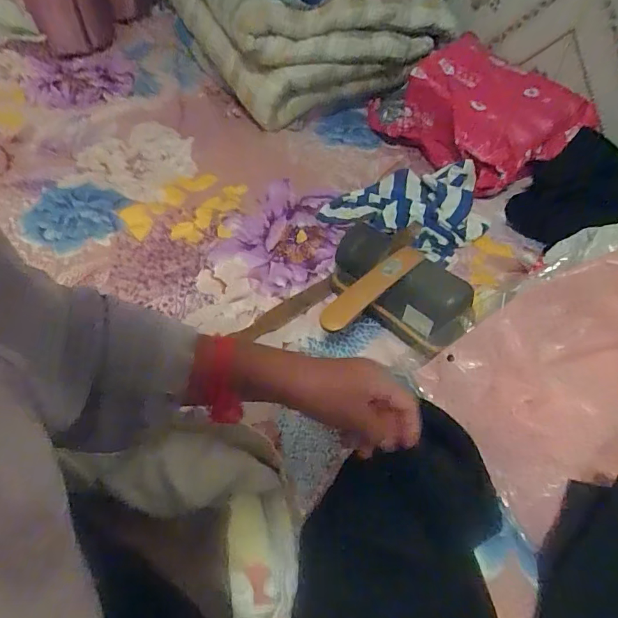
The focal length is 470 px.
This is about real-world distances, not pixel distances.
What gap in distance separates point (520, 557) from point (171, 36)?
1.36 m

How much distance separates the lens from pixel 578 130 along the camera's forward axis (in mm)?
785

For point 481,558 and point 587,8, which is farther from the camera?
point 587,8

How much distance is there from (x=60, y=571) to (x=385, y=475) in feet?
1.19

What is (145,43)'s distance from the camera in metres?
1.21

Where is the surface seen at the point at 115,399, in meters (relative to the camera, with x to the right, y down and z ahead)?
(-0.140, 0.066, 0.339)

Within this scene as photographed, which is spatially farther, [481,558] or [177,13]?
[177,13]

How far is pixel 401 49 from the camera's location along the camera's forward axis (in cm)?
86.8

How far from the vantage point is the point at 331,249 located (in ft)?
2.33

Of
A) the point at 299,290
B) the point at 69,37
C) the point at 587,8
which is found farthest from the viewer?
the point at 69,37

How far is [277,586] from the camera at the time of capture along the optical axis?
0.40 metres

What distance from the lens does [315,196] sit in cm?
80.8

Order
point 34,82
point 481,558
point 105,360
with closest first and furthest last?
1. point 105,360
2. point 481,558
3. point 34,82

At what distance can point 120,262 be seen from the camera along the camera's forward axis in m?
0.72

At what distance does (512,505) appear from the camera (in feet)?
1.45

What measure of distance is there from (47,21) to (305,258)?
1.09 meters

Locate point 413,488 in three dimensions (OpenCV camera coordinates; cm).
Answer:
(10.3, 17.8, 46.2)

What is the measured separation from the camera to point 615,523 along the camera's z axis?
0.41 m

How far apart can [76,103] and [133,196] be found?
43.9 centimetres

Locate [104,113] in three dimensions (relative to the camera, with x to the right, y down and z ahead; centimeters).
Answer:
(-45.6, -43.4, 103.9)

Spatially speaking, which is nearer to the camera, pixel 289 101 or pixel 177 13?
pixel 289 101

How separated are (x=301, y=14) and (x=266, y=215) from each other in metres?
0.36

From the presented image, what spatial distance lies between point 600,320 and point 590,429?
103 millimetres
